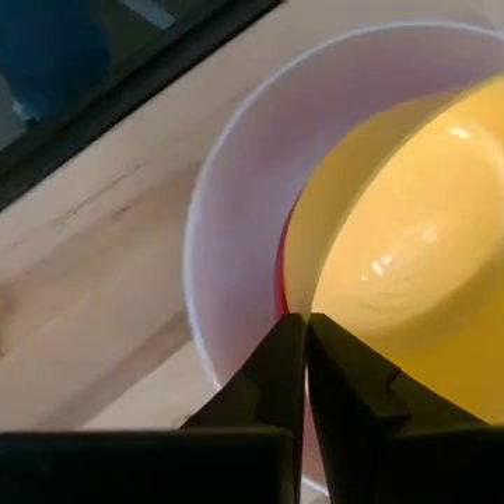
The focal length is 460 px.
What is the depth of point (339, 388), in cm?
7.5
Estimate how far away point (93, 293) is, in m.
0.198
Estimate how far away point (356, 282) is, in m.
0.142
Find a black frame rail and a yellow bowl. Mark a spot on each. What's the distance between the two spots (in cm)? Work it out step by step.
Black frame rail: pixel (90, 126), depth ≈ 20.1 cm
Yellow bowl: pixel (468, 240), depth ≈ 15.3 cm
Difference across the image ≈ 15.4 cm
Depth difference = 20.1 - 15.3 = 4.8 cm
Total distance = √(difference across the image² + depth difference²) = √(15.4² + 4.8²) = 16.1 cm
